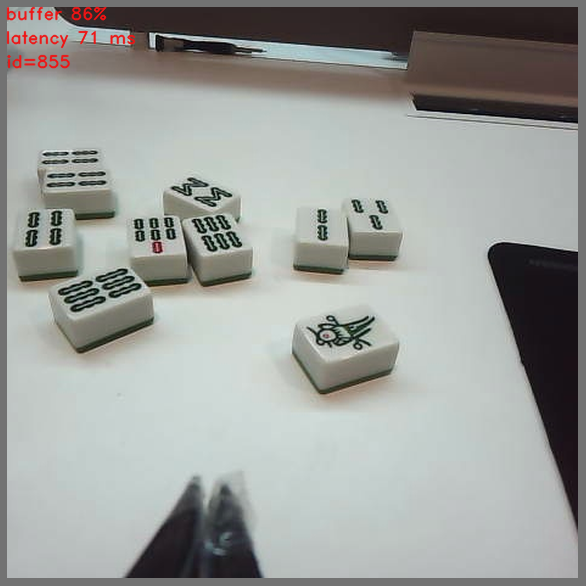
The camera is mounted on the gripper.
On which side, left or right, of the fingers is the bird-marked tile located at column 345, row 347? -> right
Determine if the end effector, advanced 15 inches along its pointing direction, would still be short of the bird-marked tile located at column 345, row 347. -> no
